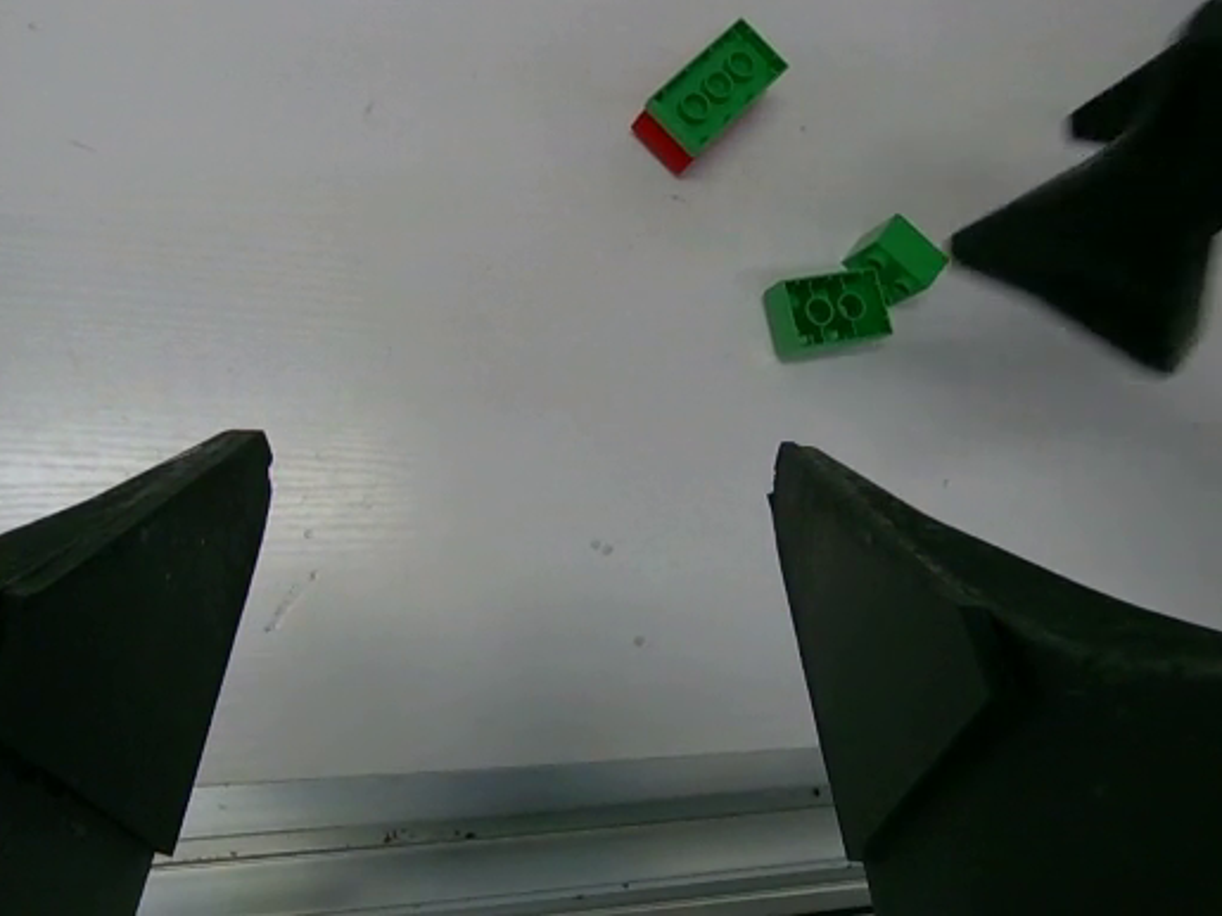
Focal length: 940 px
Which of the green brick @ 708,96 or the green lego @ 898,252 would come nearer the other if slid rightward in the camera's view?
The green brick
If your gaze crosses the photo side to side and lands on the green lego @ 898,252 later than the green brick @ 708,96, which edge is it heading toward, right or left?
Right
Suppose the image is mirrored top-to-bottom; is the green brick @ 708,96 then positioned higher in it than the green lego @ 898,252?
No
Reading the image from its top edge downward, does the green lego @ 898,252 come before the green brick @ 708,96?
No
